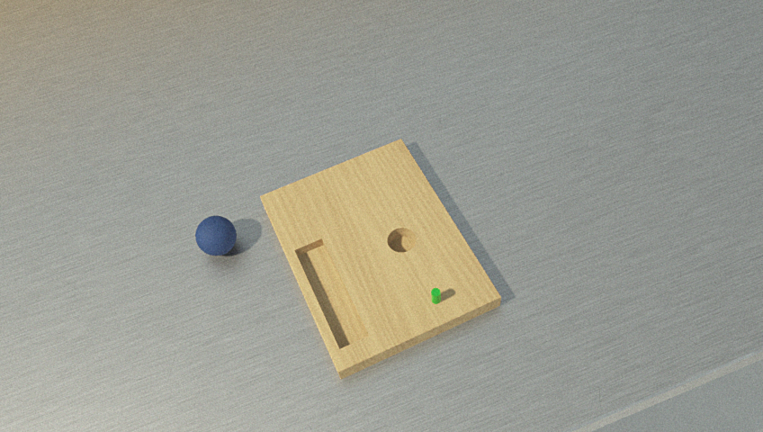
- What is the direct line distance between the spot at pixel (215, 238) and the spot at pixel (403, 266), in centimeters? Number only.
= 16
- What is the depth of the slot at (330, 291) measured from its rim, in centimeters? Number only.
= 1
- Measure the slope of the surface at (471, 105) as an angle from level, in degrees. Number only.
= 0
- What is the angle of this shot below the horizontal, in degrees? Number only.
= 56
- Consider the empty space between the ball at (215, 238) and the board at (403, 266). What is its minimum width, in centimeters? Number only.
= 3
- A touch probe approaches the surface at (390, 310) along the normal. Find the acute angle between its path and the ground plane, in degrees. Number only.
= 90
